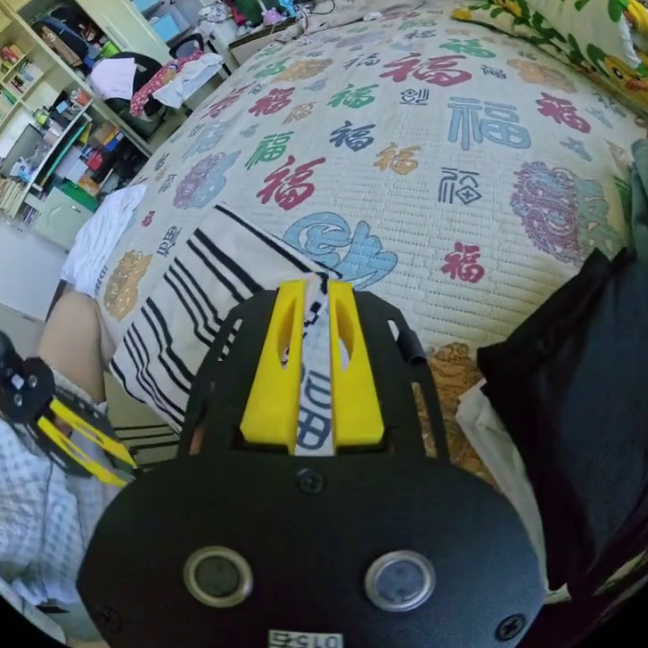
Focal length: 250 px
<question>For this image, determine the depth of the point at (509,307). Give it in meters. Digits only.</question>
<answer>0.239</answer>
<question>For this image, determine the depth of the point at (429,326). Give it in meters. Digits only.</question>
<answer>0.267</answer>
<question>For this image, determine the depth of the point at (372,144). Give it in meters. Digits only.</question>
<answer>0.354</answer>
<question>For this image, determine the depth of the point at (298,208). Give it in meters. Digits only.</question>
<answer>0.367</answer>
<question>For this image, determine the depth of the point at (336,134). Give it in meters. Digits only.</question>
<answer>0.387</answer>
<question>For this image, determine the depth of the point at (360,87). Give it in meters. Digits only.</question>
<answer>0.412</answer>
